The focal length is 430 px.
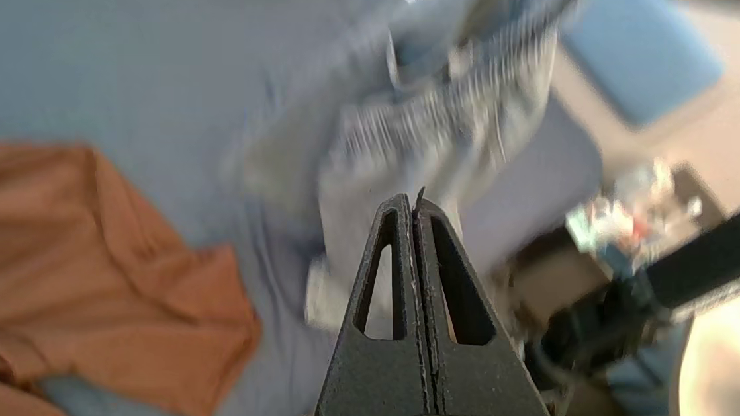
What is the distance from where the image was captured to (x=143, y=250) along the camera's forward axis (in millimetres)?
570

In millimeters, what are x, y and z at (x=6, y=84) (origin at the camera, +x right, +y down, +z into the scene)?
(-532, -180, 636)

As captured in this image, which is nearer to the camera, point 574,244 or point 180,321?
point 180,321

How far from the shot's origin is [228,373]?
55.0 centimetres

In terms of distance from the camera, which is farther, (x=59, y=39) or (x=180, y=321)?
(x=59, y=39)

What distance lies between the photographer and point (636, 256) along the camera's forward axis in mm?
1254

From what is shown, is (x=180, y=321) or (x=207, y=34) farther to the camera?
(x=207, y=34)

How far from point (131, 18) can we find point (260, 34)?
26.0cm

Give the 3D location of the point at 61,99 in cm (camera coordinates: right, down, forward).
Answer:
(-47.3, -16.6, 66.5)

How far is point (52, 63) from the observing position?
2.283 feet

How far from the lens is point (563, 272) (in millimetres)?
1378

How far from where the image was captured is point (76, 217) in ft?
1.833

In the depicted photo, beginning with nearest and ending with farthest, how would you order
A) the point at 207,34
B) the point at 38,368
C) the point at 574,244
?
the point at 38,368, the point at 207,34, the point at 574,244

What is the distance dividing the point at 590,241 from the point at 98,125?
125.9cm

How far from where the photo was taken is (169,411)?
0.500 meters

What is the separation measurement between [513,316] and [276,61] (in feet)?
3.992

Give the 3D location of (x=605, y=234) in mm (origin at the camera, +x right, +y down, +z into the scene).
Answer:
(696, 79, 1256)

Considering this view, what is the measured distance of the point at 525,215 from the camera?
3.460 ft

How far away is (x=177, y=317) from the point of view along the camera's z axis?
55.6cm

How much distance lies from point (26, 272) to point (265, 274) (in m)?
0.287

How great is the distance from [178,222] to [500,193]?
74.0cm

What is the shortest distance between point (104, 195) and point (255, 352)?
29.2 centimetres

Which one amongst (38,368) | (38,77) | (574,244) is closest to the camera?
(38,368)
